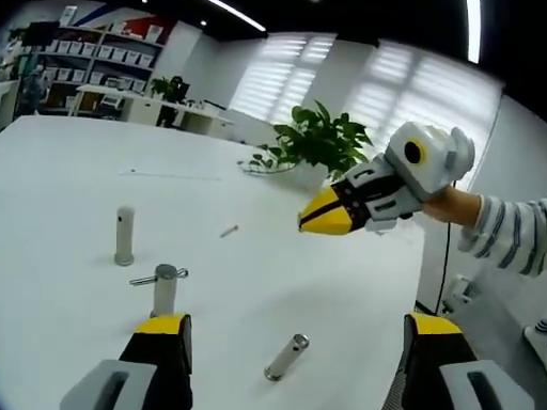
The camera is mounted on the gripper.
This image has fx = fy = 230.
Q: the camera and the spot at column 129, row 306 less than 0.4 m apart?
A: Yes
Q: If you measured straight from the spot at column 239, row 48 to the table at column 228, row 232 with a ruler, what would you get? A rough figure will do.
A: 5.0 m
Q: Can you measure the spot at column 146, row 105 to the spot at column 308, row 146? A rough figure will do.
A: 2.3 m
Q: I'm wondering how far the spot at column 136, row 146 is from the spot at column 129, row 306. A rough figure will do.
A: 0.6 m
